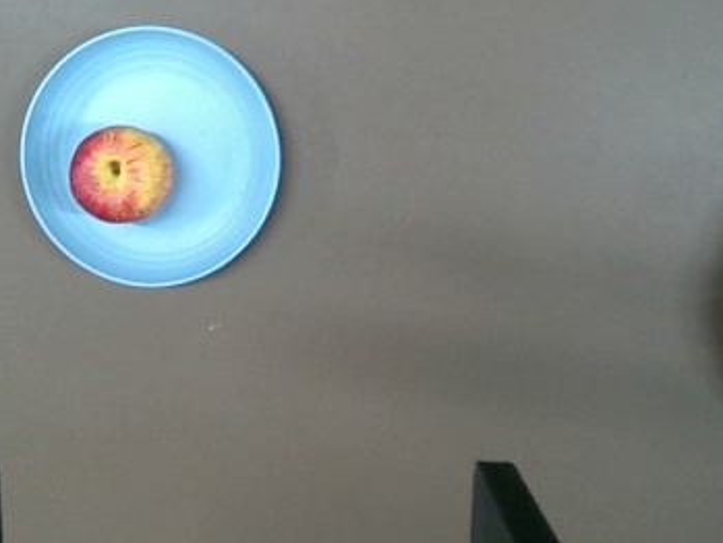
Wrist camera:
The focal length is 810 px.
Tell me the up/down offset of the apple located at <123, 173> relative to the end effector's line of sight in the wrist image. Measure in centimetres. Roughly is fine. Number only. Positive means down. -5
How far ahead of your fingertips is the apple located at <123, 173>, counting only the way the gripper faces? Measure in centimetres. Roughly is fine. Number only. 42
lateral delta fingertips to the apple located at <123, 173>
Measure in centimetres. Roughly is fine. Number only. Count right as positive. -11
